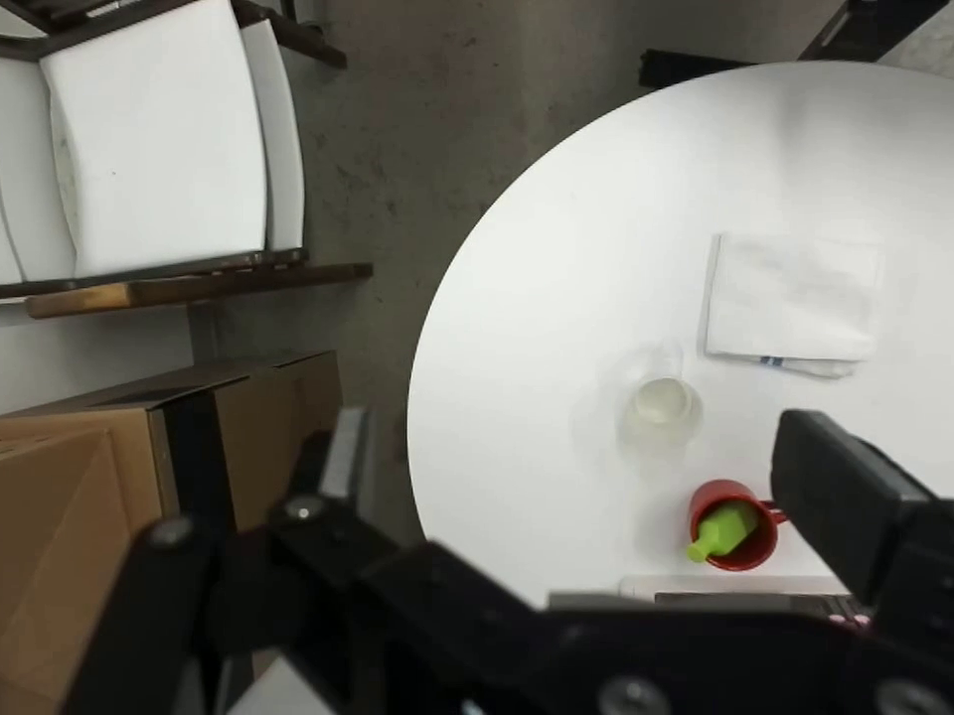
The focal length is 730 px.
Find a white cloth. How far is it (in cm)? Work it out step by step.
Pixel: (792, 294)
Edges: (787, 368), (799, 236)
Size in pixels = √((799 - 787)² + (368 - 236)²) = 133 px
Real size ≈ 14.9 cm
Distance = focal length × real size / size in pixels = 730 × 14.9 / 133 = 81.8 cm
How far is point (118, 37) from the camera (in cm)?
116.6
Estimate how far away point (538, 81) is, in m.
1.46
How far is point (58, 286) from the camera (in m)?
1.23
